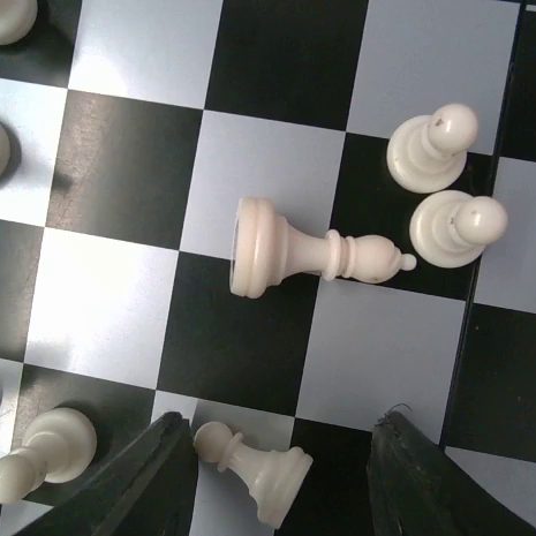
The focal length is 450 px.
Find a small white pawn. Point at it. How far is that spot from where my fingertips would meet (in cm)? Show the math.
Where the fingertips would meet: pixel (280, 435), depth: about 9.5 cm
Small white pawn: pixel (453, 225), depth: about 8.0 cm
Ahead = object depth - fingertip depth = 8.0 - 9.5 = -1.5 cm
Right of the fingertips: about 3.0 cm
Down from the fingertips: about -4.3 cm
Straight-line distance = sqrt(ahead^2 + right^2 + down^2) = sqrt((-1.5)^2 + 3.0^2 + (-4.3)^2) = 5.5 cm
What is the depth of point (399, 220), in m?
0.097
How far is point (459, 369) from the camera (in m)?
0.097
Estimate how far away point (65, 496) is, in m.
0.103
